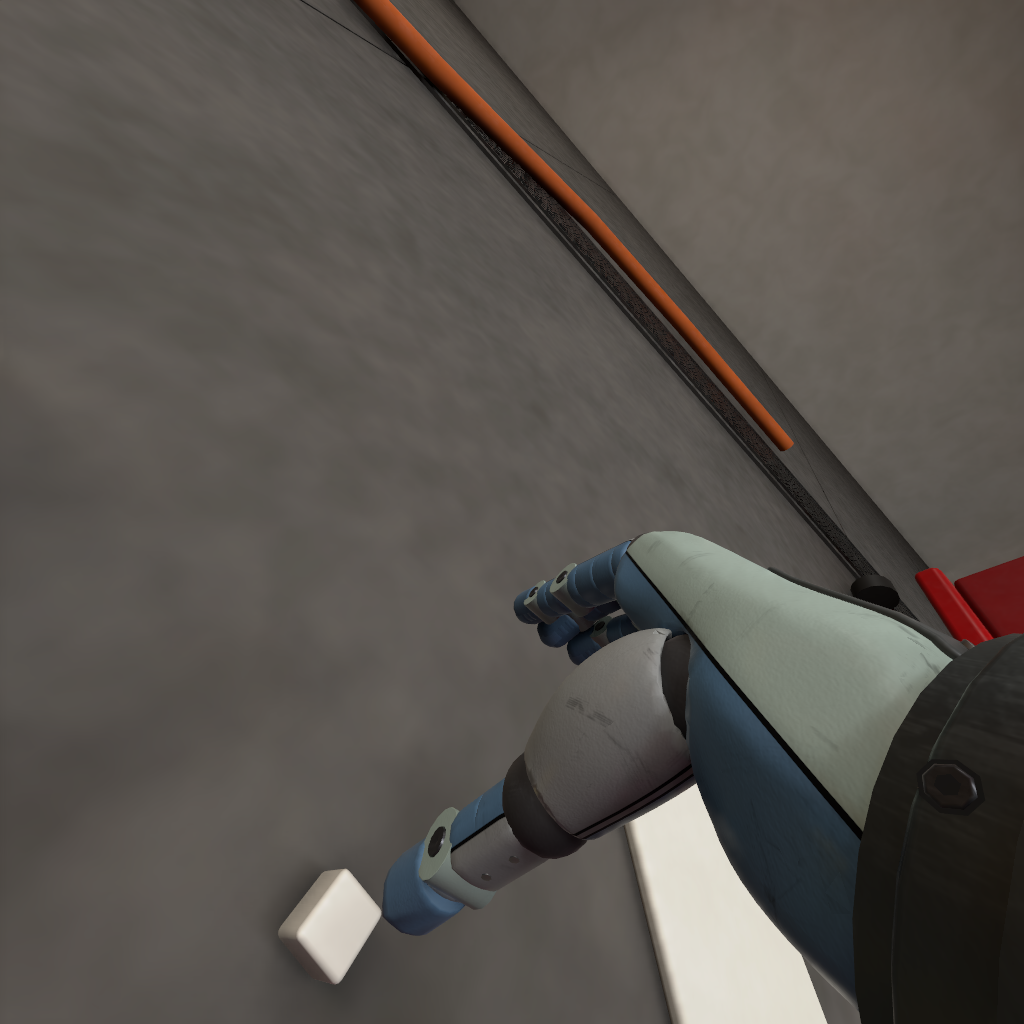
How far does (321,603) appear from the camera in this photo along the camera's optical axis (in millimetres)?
308

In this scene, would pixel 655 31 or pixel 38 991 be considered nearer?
pixel 38 991

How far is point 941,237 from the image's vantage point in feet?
15.177

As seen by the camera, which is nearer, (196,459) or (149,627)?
(149,627)

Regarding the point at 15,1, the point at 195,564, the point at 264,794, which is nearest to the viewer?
the point at 264,794

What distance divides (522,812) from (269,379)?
1.341ft

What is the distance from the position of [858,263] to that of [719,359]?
15.092 ft

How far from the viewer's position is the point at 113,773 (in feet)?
0.665

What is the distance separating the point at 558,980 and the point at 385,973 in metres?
0.122

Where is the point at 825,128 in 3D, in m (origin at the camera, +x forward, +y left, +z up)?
(4.529, -3.235, 3.957)

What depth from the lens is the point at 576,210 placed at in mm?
1829

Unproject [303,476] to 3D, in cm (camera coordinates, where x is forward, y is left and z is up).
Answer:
(35.4, 16.8, 2.9)

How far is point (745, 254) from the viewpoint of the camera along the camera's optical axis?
5247mm

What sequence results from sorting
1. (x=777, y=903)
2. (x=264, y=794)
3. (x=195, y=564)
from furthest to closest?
(x=195, y=564) > (x=264, y=794) > (x=777, y=903)

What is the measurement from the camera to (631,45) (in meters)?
4.716

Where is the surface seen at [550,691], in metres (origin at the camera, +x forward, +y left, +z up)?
(0.401, -0.035, -0.164)

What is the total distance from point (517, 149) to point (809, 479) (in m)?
2.284

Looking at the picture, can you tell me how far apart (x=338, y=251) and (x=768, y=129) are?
6.287 m

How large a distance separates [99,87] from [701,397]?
5.329ft

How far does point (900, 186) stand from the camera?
4548mm

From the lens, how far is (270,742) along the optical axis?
9.72 inches

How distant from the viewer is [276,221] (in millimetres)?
515

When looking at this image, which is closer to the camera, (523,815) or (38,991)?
(523,815)
